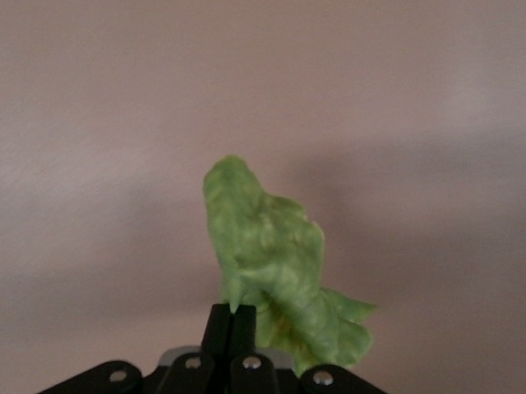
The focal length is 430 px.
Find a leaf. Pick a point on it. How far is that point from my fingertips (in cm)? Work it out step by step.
Where the fingertips would meet: at (232, 342), depth ~ 16.4 cm
Leaf: at (273, 263), depth ~ 17.0 cm
Ahead = object depth - fingertip depth = 17.0 - 16.4 = 0.6 cm
Right of the fingertips ~ 1.6 cm
Down from the fingertips ~ -2.9 cm
Total distance = sqrt(ahead**2 + right**2 + down**2) = sqrt(0.6**2 + 1.6**2 + (-2.9)**2) = 3.4 cm
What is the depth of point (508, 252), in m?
0.32
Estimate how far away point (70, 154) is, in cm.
31.0
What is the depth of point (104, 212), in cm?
31.0
